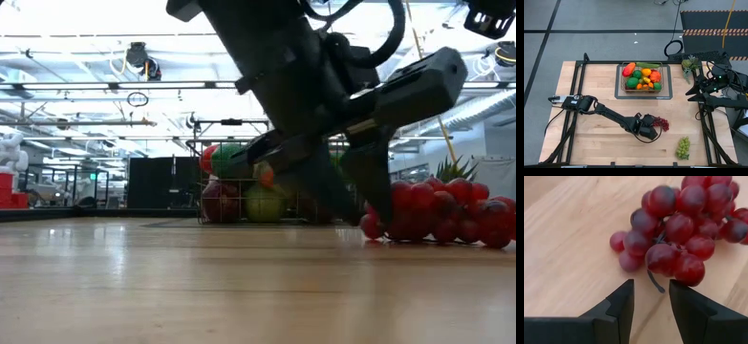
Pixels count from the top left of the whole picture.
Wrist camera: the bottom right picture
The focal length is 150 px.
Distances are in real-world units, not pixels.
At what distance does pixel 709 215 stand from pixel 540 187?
0.499 ft

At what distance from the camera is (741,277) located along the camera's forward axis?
0.136 m

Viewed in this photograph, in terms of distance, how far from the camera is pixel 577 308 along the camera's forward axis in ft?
0.375

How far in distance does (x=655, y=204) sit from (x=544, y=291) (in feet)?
0.340

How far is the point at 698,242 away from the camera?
0.094 meters

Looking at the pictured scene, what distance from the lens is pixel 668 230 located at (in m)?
0.099

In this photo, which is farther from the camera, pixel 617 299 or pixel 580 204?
pixel 580 204

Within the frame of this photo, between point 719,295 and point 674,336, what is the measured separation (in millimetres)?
53

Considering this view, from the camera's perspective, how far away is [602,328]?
43 millimetres

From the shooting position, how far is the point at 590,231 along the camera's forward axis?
13.4 cm

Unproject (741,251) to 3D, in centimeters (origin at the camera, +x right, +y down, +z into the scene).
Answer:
(10.2, -0.8, 14.5)

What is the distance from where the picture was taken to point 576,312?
0.372 feet

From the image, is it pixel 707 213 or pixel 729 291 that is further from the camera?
pixel 729 291

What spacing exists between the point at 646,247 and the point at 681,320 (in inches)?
2.01

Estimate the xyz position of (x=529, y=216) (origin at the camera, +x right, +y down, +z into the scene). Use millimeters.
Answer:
(-94, -38, 132)

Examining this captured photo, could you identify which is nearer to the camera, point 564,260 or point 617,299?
point 617,299

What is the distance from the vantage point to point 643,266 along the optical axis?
0.424ft

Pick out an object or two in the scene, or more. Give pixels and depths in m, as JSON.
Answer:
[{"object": "red grapes", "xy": [687, 222], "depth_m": 0.095}]
